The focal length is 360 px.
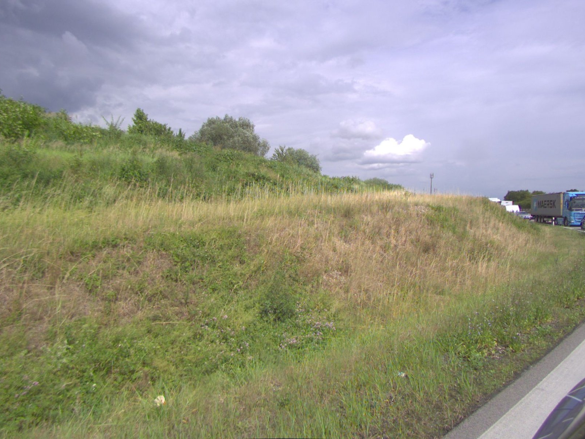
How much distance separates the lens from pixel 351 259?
28.2ft

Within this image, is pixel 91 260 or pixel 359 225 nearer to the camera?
pixel 91 260

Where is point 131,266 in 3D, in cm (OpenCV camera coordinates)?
(-248, 70, 554)

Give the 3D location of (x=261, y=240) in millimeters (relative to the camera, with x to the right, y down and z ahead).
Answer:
(-629, 410, 7354)

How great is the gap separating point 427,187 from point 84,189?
18034mm

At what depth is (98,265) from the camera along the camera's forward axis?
16.7 feet

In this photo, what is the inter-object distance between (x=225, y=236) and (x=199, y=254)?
0.91 m

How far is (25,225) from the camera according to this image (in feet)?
19.6

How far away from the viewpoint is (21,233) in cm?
490

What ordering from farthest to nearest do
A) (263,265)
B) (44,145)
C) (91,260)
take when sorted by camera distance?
(44,145)
(263,265)
(91,260)

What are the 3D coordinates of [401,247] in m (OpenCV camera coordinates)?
(3.04, 0.75, 10.19)

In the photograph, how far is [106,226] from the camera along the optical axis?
5963 mm

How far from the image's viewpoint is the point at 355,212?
1103 centimetres

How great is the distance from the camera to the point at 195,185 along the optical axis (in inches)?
571

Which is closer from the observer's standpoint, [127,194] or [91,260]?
[91,260]

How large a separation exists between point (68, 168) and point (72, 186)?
790 millimetres

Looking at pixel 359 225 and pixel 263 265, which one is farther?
pixel 359 225

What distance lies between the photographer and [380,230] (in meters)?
10.8

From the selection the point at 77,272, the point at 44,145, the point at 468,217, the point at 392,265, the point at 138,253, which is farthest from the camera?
the point at 468,217

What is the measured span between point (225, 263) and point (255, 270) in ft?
1.85

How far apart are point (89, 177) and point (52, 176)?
132 cm

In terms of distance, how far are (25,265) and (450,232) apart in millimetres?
12853

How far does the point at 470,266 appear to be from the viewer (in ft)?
35.1
